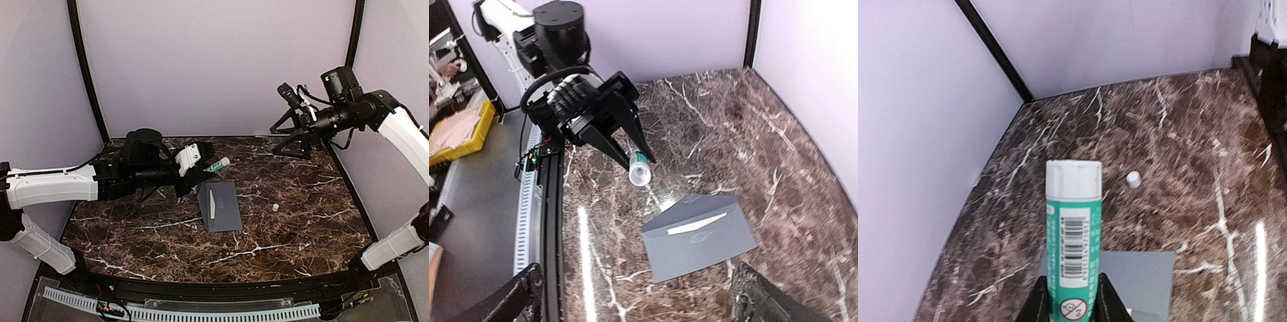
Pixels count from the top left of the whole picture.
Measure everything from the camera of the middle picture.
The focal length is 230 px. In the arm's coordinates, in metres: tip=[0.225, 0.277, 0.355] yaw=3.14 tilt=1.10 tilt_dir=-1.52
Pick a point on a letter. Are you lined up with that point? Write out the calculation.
Letter: at (697, 224)
Spot straight below the gripper: (658, 303)
Error right in the picture ≈ 0.087 m
Error up in the picture ≈ 0.156 m
Picture right, in the arm's axes = (cos(yaw), sin(yaw)) = (cos(3.14), sin(3.14)) = (-1.000, 0.002)
Picture up, in the arm's axes = (-sin(yaw), cos(yaw)) = (-0.002, -1.000)
Move = error right × picture right + error up × picture up = 0.087 × (-1.000, 0.002) + 0.156 × (-0.002, -1.000) = (-0.087, -0.156) m
Target = tip + move = (0.225, 0.277) + (-0.087, -0.156) = (0.138, 0.121) m
Distance to move = √((-0.087)² + (-0.156)²) = 0.179 m
Lined up (within 0.02 m)? 0.179 ≥ 0.02, so no
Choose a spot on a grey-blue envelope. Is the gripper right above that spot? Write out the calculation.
Grey-blue envelope: at (700, 238)
Spot straight below the gripper: (658, 303)
Error right in the picture ≈ 0.090 m
Error up in the picture ≈ 0.124 m
Picture right, in the arm's axes = (cos(yaw), sin(yaw)) = (cos(3.14), sin(3.14)) = (-1.000, 0.002)
Picture up, in the arm's axes = (-sin(yaw), cos(yaw)) = (-0.002, -1.000)
Move = error right × picture right + error up × picture up = 0.090 × (-1.000, 0.002) + 0.124 × (-0.002, -1.000) = (-0.090, -0.124) m
Target = tip + move = (0.225, 0.277) + (-0.090, -0.124) = (0.135, 0.153) m
Distance to move = √((-0.090)² + (-0.124)²) = 0.153 m
Lined up (within 0.02 m)? 0.153 ≥ 0.02, so no
